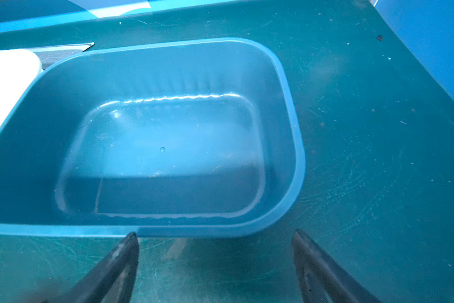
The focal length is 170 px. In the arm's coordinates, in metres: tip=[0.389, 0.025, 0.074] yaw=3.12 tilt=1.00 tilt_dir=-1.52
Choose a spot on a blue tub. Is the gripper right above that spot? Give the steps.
Blue tub: pixel (294, 133)
Where the gripper would land: (209, 240)
Error right in the image ≈ 0.058 m
Error up in the image ≈ 0.058 m
Image right, in the arm's axes = (cos(yaw), sin(yaw)) = (cos(3.12), sin(3.12)) = (-1.000, 0.022)
Image up, in the arm's axes = (-sin(yaw), cos(yaw)) = (-0.022, -1.000)
Move = error right · image right + error up · image up = 0.058 · (-1.000, 0.022) + 0.058 · (-0.022, -1.000) = (-0.059, -0.057) m
Target = tip + move = (0.389, 0.025) + (-0.059, -0.057) = (0.330, -0.032) m
Length of the move = √((-0.059)² + (-0.057)²) = 0.082 m
Lined up (within 0.02 m)? 0.082 ≥ 0.02, so no
